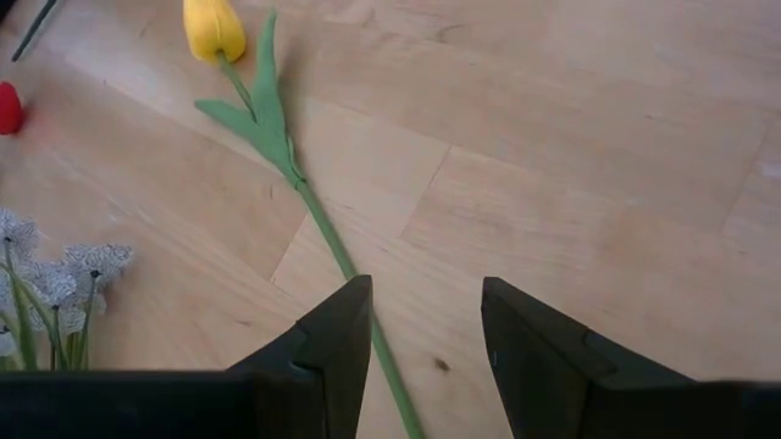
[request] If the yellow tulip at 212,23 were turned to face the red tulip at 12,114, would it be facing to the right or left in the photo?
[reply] left
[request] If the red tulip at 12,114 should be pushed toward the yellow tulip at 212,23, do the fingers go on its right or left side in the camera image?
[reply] left
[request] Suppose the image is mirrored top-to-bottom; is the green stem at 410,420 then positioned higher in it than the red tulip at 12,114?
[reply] yes
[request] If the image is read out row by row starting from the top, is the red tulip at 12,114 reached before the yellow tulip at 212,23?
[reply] no
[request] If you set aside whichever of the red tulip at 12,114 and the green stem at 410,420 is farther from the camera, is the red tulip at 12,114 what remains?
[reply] no
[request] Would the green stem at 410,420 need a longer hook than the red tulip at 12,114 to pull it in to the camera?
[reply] no
